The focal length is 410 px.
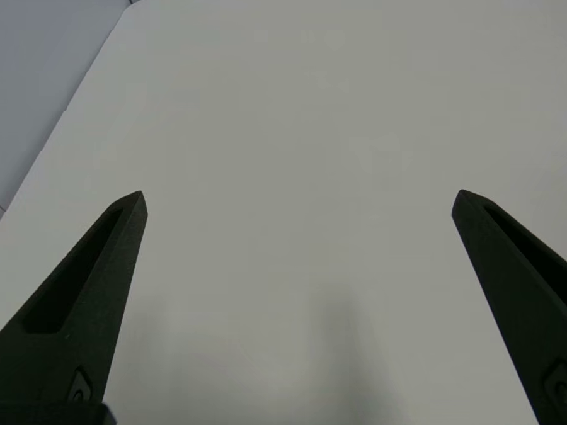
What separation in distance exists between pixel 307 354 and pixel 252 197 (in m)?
0.121

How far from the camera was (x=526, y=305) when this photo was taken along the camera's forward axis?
87 millimetres

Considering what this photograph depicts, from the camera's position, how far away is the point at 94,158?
36.2 cm

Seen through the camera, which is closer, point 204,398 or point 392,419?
point 392,419

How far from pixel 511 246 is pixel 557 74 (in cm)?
28.0

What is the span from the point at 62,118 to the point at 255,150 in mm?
242

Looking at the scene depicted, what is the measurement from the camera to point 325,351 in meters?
0.203

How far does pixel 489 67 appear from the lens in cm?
32.8

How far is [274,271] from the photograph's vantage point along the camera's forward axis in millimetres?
241

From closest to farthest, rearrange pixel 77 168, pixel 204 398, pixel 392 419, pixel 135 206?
pixel 135 206, pixel 392 419, pixel 204 398, pixel 77 168

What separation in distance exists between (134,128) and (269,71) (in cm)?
14.1

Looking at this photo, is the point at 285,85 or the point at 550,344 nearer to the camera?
the point at 550,344

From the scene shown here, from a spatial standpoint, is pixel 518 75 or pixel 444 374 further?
pixel 518 75

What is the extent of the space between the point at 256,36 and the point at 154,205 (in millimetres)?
252

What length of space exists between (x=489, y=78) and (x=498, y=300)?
0.275 metres

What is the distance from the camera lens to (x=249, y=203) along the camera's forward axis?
0.283 metres

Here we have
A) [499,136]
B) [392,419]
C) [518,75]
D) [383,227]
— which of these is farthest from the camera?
[518,75]

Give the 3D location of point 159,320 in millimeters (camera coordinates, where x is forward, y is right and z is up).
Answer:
(235, -73, -64)

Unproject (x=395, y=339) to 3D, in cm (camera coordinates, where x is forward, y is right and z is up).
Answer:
(20.0, 5.5, -6.2)

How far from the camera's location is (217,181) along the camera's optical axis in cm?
30.6

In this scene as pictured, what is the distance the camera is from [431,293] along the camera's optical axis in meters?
0.211

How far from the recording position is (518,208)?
23.5 cm

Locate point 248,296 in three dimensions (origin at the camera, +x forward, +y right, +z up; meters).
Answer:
(0.233, -0.020, -0.048)
